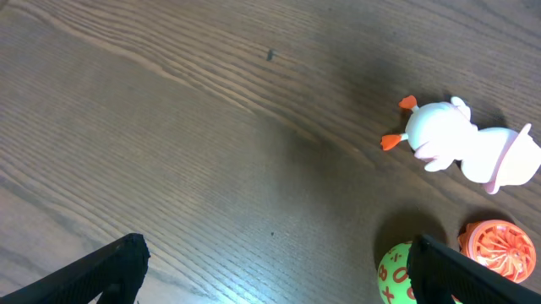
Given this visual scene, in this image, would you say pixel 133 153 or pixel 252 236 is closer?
pixel 252 236

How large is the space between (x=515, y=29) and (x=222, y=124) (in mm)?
338

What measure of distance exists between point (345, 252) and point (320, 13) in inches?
10.51

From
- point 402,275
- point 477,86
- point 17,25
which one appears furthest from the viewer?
point 17,25

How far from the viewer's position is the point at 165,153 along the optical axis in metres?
0.30

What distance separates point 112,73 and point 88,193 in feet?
0.47

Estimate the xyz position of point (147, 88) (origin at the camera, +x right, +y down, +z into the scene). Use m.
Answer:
(-0.145, -0.075, 0.318)

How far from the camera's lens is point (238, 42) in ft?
1.06

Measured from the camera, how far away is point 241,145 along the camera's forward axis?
0.29m

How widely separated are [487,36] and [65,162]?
490mm

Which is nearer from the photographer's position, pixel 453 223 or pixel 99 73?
pixel 453 223

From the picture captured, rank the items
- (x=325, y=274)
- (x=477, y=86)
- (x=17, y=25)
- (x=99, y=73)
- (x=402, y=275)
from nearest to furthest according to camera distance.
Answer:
(x=402, y=275), (x=325, y=274), (x=477, y=86), (x=99, y=73), (x=17, y=25)

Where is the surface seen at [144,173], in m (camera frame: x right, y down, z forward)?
(-0.138, 0.023, 0.295)

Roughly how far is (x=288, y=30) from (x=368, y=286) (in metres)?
0.28

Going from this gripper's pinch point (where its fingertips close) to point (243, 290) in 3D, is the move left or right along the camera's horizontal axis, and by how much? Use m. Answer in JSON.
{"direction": "left", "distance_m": 0.027}

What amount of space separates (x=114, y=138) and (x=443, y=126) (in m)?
0.33

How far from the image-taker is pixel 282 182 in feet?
0.92

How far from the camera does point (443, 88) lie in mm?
290

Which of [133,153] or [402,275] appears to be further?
[133,153]

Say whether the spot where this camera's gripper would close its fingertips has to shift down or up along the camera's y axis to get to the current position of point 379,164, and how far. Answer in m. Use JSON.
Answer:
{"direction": "up", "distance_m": 0.022}

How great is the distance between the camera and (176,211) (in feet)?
0.93

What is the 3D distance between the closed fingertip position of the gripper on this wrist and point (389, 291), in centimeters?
16.4

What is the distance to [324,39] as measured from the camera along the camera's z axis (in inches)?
12.37

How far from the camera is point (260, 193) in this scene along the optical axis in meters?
0.28

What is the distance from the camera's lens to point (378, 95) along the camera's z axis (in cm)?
29.4

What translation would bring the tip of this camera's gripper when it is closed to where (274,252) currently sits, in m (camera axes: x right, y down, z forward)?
(0.003, 0.063, 0.171)

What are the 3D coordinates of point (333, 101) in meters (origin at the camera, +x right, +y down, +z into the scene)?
(0.066, -0.055, 0.296)
